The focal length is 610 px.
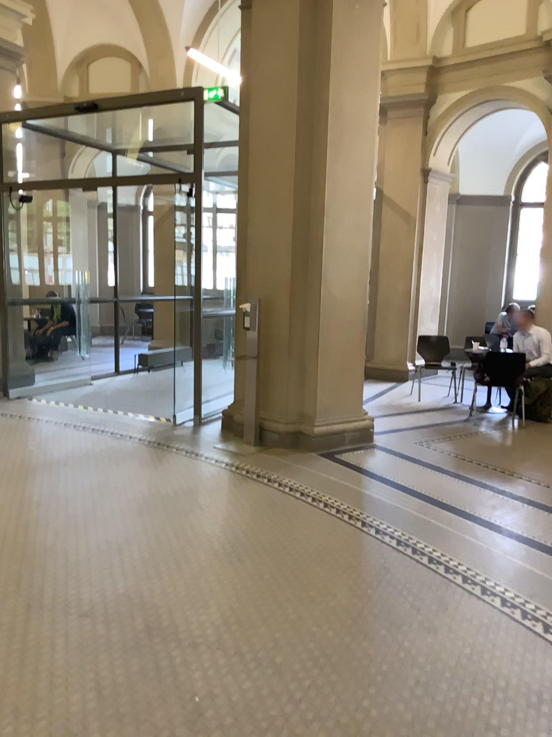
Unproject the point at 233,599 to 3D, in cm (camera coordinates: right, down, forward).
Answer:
(-21, 110, 291)

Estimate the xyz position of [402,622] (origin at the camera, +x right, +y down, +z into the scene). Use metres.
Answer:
(0.56, 1.15, 2.75)

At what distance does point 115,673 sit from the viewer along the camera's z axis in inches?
92.7

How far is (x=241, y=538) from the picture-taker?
11.8 ft

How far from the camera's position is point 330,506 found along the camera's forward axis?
416 cm

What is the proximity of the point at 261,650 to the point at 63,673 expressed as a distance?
2.54ft

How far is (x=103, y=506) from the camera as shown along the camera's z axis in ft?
13.1

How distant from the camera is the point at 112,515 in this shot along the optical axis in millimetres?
3869

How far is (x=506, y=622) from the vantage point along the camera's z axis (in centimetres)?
279

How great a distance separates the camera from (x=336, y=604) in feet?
9.47

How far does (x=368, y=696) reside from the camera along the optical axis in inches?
89.0

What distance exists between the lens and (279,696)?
2.25m

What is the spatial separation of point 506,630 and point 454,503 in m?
1.59

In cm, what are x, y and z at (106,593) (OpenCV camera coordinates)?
(-82, 109, 293)

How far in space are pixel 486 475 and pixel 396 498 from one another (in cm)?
98
